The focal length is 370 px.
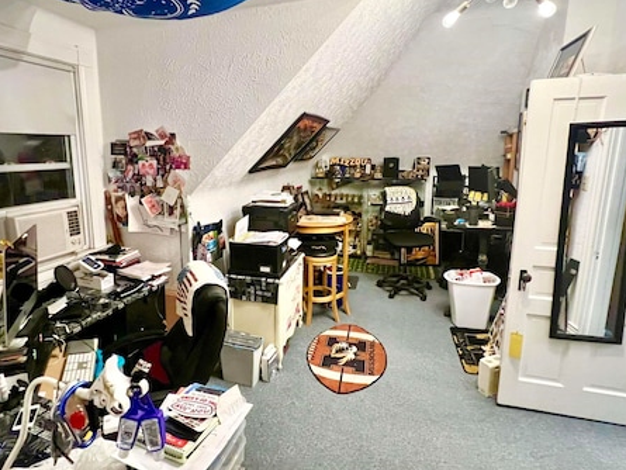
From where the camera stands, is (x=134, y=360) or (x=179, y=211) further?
(x=179, y=211)

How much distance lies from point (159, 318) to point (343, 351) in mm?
1411

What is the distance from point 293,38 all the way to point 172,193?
4.24 feet

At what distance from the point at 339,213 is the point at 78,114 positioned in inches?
93.7

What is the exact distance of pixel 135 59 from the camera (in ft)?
7.49

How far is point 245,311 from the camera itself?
2.77 meters

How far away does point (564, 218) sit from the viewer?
215cm

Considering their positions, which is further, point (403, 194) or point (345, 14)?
point (403, 194)

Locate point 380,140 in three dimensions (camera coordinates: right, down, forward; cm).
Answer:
(83, -124, 482)

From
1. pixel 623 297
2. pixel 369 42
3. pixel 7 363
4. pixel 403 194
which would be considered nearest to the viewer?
pixel 7 363

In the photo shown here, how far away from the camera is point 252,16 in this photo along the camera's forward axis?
2.04 metres

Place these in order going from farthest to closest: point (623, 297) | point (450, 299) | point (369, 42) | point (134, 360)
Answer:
point (450, 299), point (369, 42), point (623, 297), point (134, 360)

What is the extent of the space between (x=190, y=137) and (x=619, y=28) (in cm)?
332

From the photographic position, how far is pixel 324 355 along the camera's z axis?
2.93 metres

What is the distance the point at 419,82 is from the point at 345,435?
12.6 ft

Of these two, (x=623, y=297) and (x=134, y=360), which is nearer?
(x=134, y=360)

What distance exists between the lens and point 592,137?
2094 mm

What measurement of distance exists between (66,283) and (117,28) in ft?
5.45

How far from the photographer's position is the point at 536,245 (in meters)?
2.22

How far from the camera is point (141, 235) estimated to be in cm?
267

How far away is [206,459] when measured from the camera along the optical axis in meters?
0.99

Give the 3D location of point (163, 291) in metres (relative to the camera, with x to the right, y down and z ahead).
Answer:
(-1.06, 0.39, 2.57)

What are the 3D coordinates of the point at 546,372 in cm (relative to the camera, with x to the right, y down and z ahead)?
(135, 79, 239)
